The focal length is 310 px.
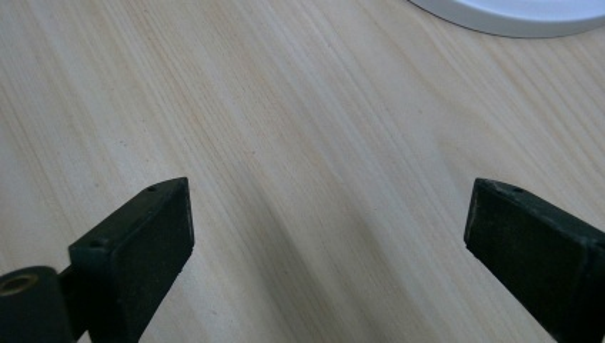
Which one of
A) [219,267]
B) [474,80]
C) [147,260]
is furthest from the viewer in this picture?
[474,80]

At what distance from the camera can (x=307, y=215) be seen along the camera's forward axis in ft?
0.451

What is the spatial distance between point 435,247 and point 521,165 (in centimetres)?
5.8

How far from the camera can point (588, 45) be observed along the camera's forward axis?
159 mm

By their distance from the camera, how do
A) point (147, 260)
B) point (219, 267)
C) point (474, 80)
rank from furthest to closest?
1. point (474, 80)
2. point (219, 267)
3. point (147, 260)

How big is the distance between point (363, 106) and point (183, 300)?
117 millimetres

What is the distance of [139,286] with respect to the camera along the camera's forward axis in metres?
0.065

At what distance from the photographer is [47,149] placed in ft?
0.453

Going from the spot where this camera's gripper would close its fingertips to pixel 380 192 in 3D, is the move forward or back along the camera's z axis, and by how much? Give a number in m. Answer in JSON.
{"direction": "forward", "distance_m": 0.028}

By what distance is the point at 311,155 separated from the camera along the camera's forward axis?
142 millimetres

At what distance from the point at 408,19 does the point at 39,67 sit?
181mm

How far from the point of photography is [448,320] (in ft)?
0.432

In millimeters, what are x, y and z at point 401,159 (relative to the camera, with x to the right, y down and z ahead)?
(46, -5, 144)

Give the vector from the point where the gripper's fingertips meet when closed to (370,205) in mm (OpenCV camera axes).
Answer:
(22, 9, 27)

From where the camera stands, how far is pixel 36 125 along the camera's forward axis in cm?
14.0

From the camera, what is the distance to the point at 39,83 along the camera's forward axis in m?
0.143

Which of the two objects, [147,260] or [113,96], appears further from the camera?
[113,96]

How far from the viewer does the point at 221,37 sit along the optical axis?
15.1 centimetres

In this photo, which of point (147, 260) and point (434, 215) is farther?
point (434, 215)

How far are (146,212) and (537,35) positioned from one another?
19.2 cm

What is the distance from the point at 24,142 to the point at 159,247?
0.116 meters

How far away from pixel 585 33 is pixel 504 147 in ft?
0.260

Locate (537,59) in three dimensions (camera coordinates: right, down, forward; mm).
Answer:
(119, -57, 156)

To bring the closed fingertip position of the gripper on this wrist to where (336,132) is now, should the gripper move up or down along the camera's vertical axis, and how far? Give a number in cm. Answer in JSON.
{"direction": "up", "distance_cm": 2.5}

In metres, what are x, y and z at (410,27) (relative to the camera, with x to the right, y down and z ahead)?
(0.055, -0.073, 0.156)

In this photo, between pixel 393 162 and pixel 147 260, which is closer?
pixel 147 260

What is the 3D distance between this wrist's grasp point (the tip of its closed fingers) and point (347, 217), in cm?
3.1
